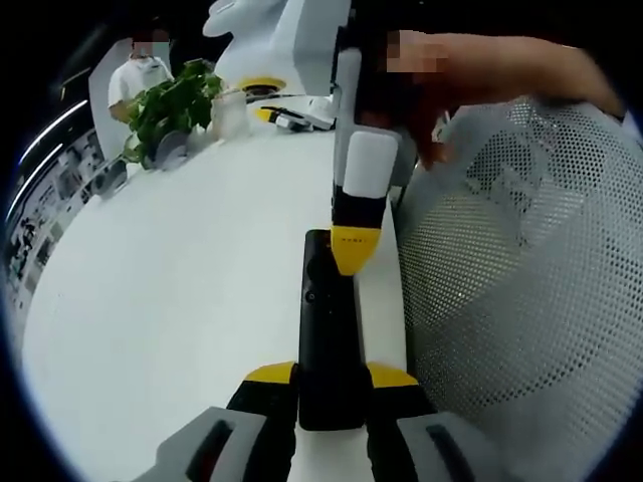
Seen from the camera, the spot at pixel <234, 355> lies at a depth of 4.9 in.
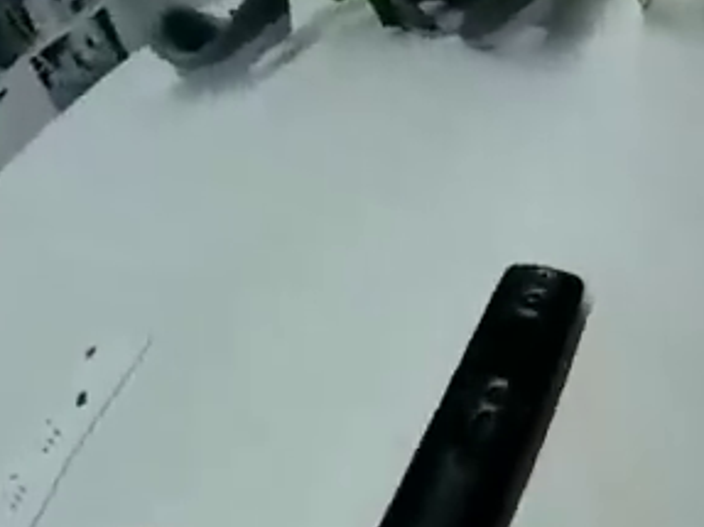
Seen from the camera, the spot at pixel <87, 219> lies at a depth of 16.8 in.
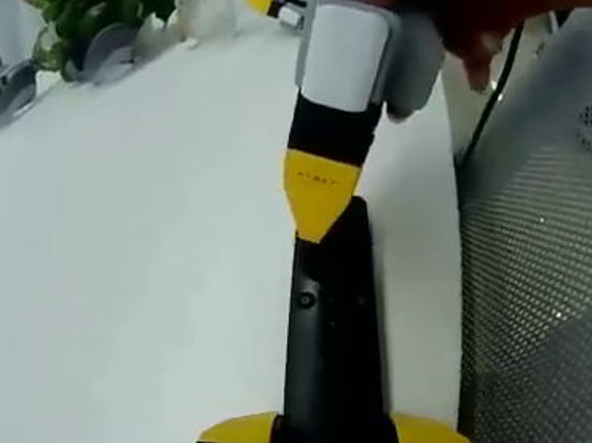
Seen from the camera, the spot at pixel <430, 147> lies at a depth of 8.9 in.
